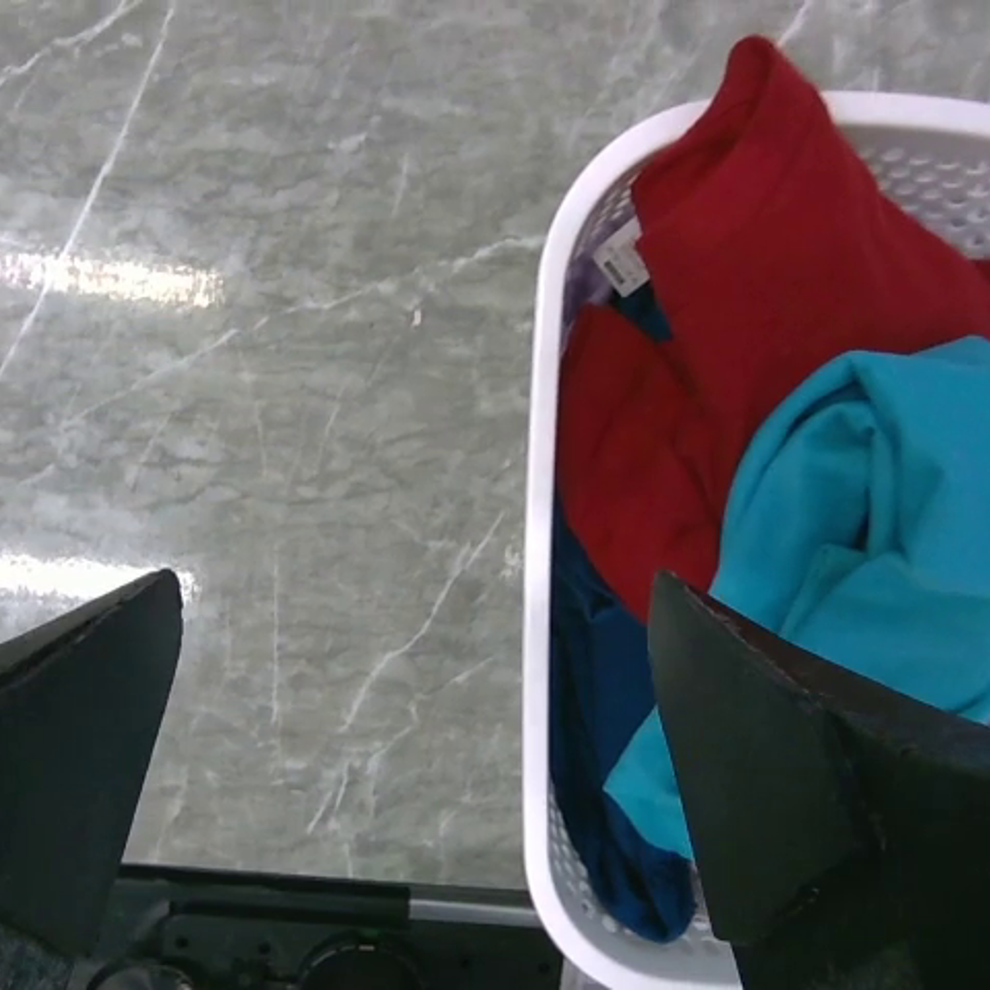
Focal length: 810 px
To get the white basket seen at [984, 174] more centred, should the arm rotate the camera a bit left? no
If you stood opposite the camera facing the lens, which side is the white basket seen at [984, 174] on, right or left? left
